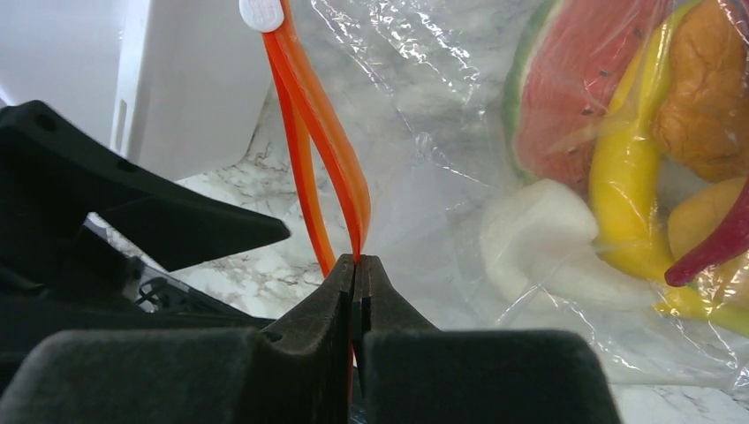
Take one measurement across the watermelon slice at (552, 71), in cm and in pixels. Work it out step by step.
Real span ≈ 5.6 cm
Edges: (515, 55), (610, 97)
Apparent span = √((610 - 515)² + (97 - 55)²) = 104 px
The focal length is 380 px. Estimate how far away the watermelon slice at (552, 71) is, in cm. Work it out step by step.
Depth = focal length · real span / apparent span = 380 · 5.6 / 104 = 20.5 cm
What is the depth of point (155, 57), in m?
0.23
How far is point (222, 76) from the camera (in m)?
0.31
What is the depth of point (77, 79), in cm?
40.2
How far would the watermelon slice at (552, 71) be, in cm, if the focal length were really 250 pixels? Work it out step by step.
Depth = focal length · real span / apparent span = 250 · 5.6 / 104 = 13.5 cm
